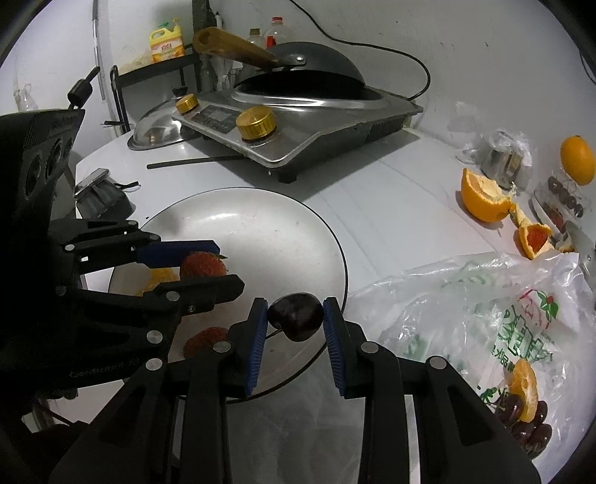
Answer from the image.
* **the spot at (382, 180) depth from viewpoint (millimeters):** 291
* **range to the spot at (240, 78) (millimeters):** 376
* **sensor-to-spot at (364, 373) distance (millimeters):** 67
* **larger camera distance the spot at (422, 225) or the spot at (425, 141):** spot at (425, 141)
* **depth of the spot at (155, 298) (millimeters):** 93
